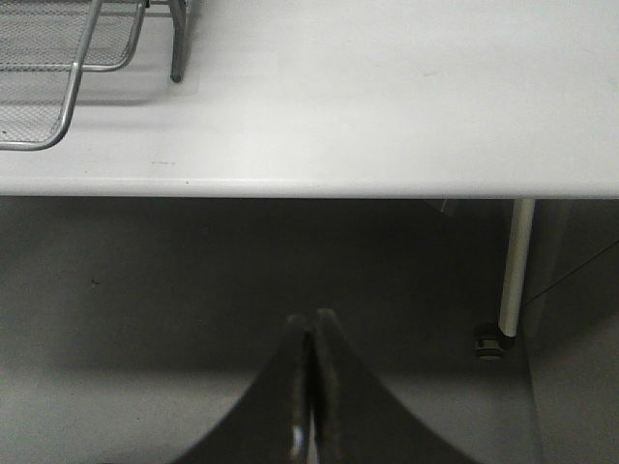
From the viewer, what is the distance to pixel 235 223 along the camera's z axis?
3.506ft

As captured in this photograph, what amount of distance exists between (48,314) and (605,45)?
45.31 inches

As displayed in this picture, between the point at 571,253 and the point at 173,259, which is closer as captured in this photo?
the point at 571,253

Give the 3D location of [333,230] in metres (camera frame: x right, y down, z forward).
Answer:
(0.064, 0.023, 1.140)

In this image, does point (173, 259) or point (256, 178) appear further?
point (173, 259)

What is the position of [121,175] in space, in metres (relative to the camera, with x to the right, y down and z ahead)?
(-0.162, -0.040, 0.418)

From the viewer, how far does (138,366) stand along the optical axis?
1050 mm

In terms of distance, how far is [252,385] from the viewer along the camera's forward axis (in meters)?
0.082

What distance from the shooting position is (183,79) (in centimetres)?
46.2

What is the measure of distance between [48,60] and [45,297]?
32.37 inches

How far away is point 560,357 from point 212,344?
685 millimetres

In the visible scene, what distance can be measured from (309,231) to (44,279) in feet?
2.085

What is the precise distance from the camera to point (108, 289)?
111.7cm

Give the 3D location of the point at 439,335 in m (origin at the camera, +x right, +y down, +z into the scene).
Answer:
(0.293, 0.253, 1.052)

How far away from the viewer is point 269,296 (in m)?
1.090

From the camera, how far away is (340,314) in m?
1.073

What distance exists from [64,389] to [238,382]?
381 millimetres

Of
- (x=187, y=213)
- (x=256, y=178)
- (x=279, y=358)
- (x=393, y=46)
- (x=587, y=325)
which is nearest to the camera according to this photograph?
(x=279, y=358)

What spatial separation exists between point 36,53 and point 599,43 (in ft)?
1.821

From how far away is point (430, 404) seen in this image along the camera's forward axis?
3.271 ft

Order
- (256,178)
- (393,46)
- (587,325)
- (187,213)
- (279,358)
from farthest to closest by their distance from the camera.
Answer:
(187,213) → (587,325) → (393,46) → (256,178) → (279,358)

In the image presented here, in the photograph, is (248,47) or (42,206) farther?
(42,206)

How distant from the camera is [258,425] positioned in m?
0.069
